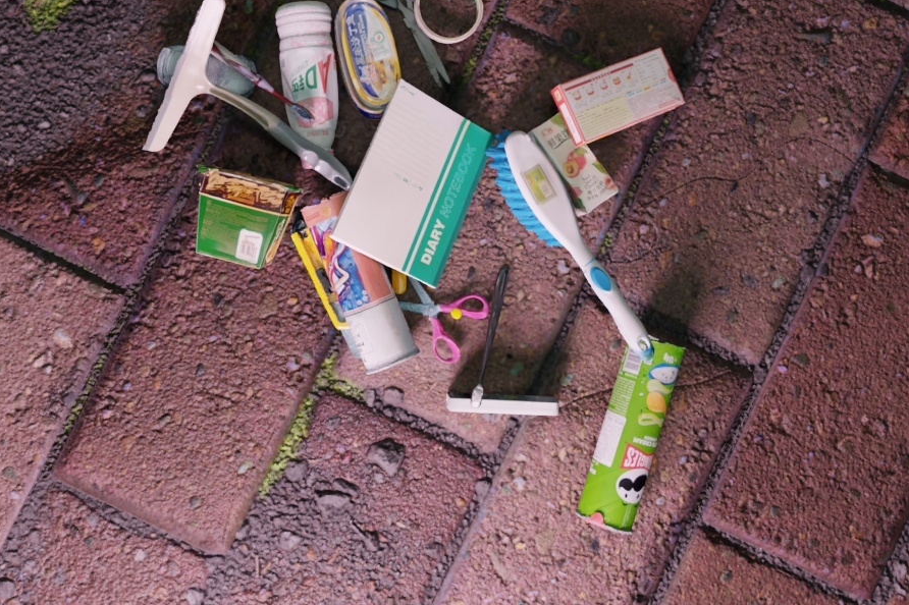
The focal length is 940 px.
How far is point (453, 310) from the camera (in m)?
1.149
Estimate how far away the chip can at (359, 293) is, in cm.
112.7
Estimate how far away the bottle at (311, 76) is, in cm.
113.7
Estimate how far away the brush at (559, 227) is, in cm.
111.9
